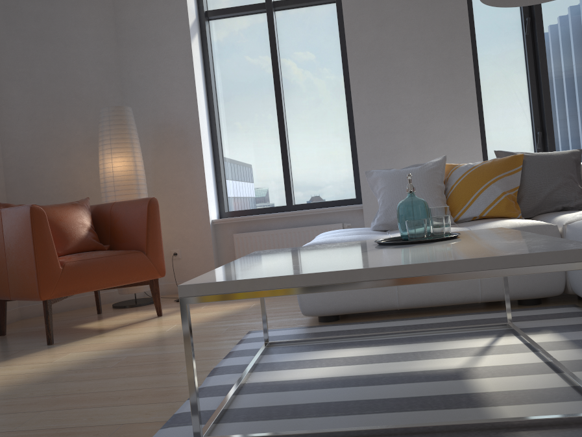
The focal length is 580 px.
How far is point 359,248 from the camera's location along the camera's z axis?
2.14m

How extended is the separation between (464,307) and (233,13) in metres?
3.52

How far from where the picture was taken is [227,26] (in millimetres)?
5322

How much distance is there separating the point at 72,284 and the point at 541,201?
2.80m

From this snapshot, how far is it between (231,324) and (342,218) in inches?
74.7

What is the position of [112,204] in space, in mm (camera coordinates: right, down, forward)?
(-1250, -96, 4065)

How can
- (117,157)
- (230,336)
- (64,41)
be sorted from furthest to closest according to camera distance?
(64,41)
(117,157)
(230,336)

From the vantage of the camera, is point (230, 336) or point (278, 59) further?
point (278, 59)

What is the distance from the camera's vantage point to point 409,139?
15.4ft

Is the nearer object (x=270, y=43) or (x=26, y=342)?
(x=26, y=342)

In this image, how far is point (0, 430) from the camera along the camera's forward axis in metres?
1.90

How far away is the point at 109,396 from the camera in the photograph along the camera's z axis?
2143 millimetres

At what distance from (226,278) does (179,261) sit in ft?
11.4

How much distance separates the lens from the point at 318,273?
1.49m

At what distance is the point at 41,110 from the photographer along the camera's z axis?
15.0 feet

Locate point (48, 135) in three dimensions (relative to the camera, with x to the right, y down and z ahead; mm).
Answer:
(-1920, -658, 4599)

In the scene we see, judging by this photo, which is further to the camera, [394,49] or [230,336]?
[394,49]

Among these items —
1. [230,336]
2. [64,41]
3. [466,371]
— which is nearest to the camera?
[466,371]

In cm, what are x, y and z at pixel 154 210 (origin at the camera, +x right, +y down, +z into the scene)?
(-90, -6, 383)

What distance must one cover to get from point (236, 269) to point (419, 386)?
27.2 inches

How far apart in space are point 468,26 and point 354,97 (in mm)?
1066

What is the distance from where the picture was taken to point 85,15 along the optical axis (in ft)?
15.8

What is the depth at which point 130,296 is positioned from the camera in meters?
4.92
